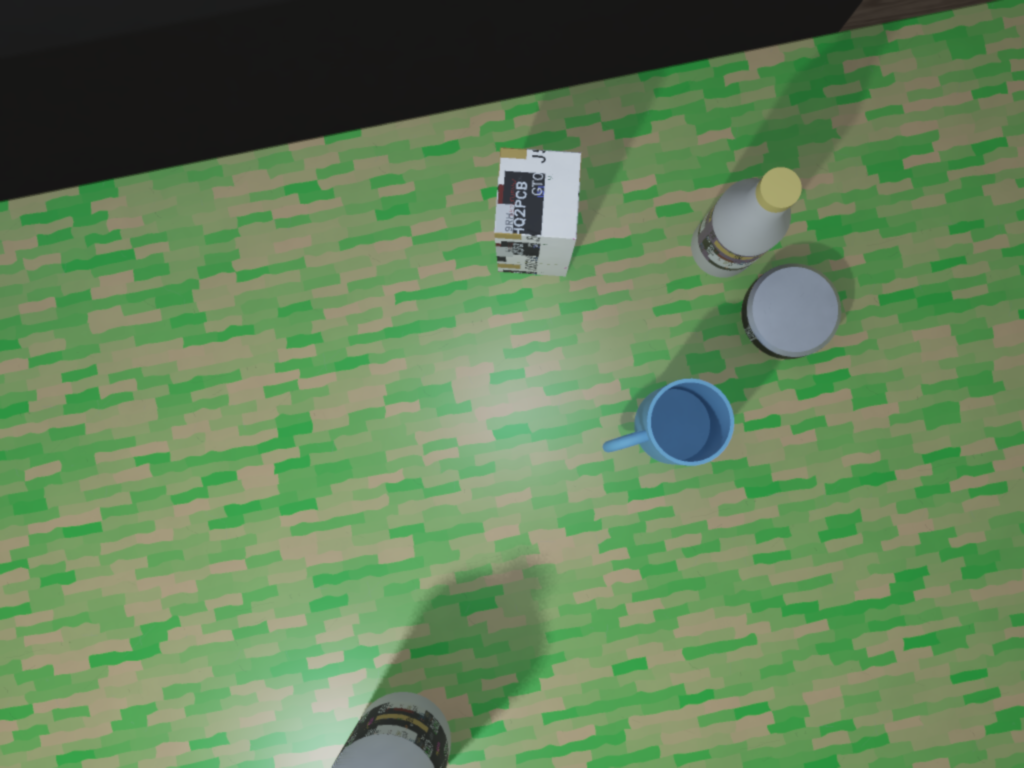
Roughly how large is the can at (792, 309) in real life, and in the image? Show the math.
Physical size: about 8.8 cm
Edges: (756, 346), (826, 277)
Apparent size = sqrt((826 - 756)^2 + (346 - 277)^2) = 98 px
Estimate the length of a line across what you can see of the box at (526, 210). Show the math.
Physical size: about 6.3 cm
Edges: (496, 209), (577, 214)
Apparent size = sqrt((577 - 496)^2 + (214 - 209)^2) = 81 px
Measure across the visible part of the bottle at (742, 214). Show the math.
Physical size: about 5.7 cm
Edges: (722, 195), (773, 245)
Apparent size = sqrt((773 - 722)^2 + (245 - 195)^2) = 71 px
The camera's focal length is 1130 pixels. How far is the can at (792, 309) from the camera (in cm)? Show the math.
Distance = focal length * physical size / apparent size = 1130 * 8.8 / 98 = 101.5 cm
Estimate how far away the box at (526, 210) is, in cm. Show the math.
Distance = focal length * physical size / apparent size = 1130 * 6.3 / 81 = 87.9 cm
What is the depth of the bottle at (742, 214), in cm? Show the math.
Distance = focal length * physical size / apparent size = 1130 * 5.7 / 71 = 90.7 cm
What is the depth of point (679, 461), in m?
0.94
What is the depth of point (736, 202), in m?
0.89
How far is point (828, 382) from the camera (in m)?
1.05
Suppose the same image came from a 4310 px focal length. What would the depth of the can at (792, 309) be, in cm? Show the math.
Distance = focal length * physical size / apparent size = 4310 * 8.8 / 98 = 387.0 cm
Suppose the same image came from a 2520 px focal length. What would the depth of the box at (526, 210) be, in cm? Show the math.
Distance = focal length * physical size / apparent size = 2520 * 6.3 / 81 = 196.0 cm
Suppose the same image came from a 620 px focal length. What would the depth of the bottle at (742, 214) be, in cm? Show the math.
Distance = focal length * physical size / apparent size = 620 * 5.7 / 71 = 49.8 cm
